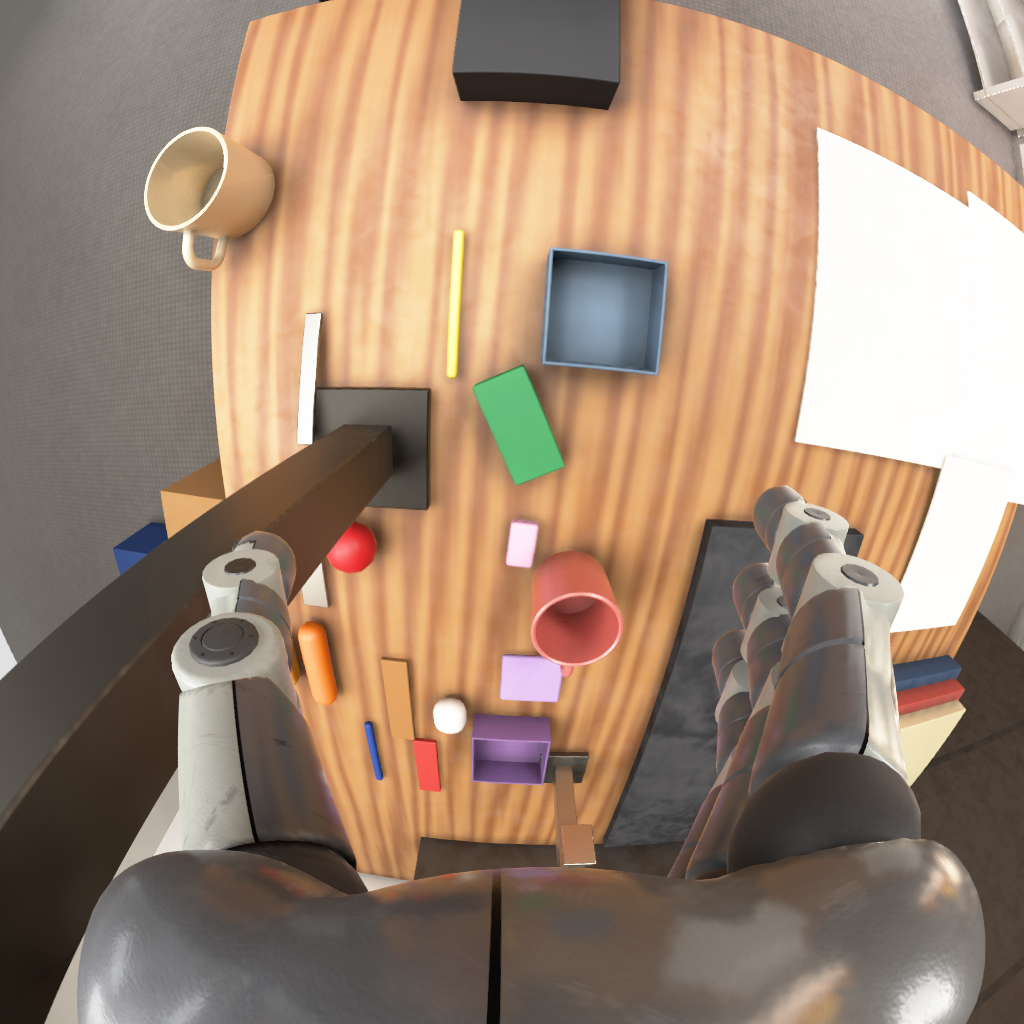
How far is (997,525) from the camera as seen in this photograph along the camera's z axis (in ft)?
1.488

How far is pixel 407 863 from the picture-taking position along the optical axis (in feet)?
2.545

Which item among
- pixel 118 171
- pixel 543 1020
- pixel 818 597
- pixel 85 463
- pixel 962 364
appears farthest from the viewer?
pixel 85 463

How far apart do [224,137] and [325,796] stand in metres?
0.462

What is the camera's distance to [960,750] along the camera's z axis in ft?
2.517

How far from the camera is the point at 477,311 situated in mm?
400

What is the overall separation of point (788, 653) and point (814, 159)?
0.538 meters

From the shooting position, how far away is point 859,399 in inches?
16.08

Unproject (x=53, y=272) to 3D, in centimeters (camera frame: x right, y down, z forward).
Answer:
(-169.3, -88.4, 95.7)

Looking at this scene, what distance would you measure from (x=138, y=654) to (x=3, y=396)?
7.877 feet

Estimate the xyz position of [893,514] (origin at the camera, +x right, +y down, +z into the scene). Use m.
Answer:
(0.494, 0.003, 0.465)

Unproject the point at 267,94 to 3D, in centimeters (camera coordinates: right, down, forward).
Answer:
(-25.6, -43.8, 30.1)

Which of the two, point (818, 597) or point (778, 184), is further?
point (778, 184)

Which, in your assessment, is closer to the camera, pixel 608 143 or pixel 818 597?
pixel 818 597

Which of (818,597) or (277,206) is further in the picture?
(277,206)

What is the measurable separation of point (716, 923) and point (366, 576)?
1.694 ft

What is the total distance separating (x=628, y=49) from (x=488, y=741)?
84.3cm

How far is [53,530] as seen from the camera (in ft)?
4.437

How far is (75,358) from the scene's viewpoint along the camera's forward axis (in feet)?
3.574

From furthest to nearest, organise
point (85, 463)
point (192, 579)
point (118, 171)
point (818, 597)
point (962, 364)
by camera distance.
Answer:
point (85, 463) > point (118, 171) > point (962, 364) > point (192, 579) > point (818, 597)

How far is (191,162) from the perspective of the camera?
0.287 m

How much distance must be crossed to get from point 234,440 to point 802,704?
0.534 meters

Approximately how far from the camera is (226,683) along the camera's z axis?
0.078 metres
